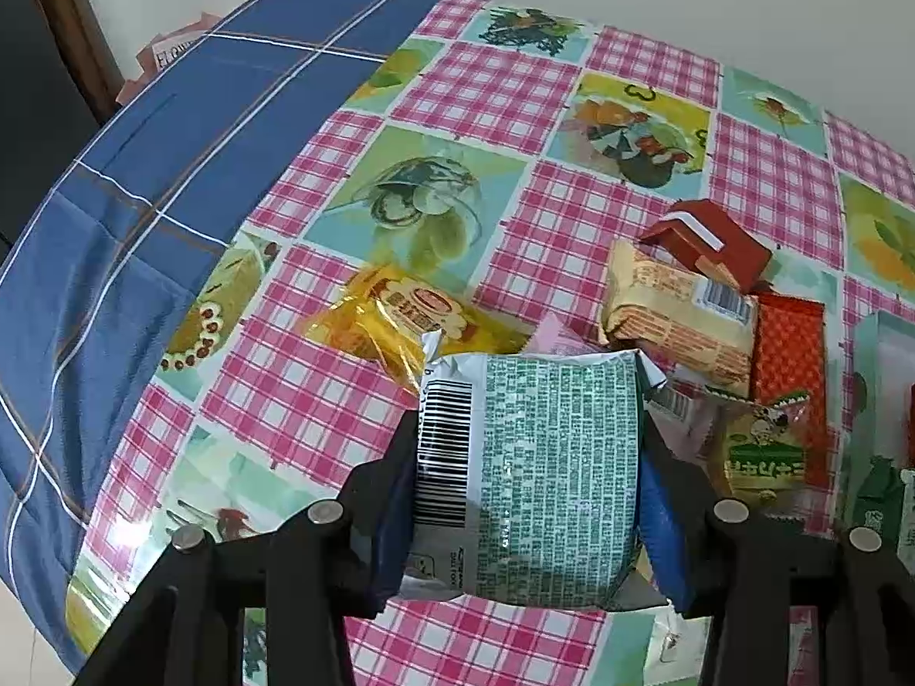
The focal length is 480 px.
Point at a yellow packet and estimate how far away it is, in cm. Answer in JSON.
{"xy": [384, 312], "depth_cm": 20.9}
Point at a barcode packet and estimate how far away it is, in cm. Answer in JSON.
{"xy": [526, 444], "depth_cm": 9.9}
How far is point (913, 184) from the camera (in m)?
0.36
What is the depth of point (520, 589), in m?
0.09
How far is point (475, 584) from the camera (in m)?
0.09
